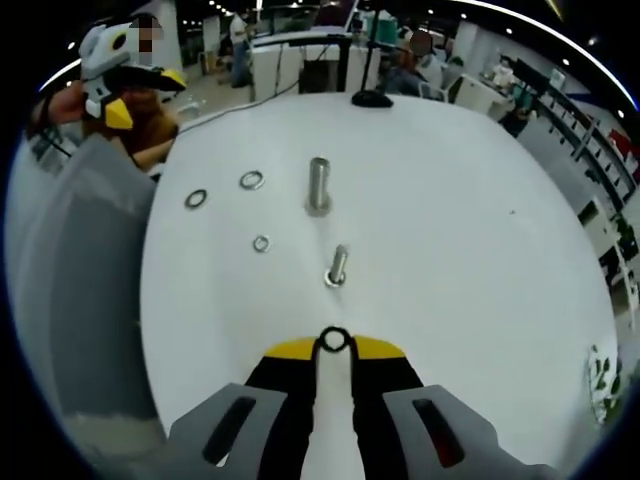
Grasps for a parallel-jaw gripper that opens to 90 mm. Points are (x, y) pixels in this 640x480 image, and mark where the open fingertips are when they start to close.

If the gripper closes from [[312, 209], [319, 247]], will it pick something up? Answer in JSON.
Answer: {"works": false, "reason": "misses"}

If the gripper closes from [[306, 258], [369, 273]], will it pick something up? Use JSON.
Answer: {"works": true}

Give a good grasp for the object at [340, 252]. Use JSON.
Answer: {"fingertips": [[304, 265], [369, 270]]}

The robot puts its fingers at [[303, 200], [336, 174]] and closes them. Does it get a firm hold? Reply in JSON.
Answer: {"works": true}

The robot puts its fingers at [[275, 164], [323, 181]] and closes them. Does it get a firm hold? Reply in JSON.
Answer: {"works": false, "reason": "finger_hits_object"}

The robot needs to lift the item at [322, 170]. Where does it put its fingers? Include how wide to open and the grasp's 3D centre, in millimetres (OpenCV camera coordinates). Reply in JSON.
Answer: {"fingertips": [[300, 170], [340, 200]], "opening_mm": 61, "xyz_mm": [-9, -63, 215]}

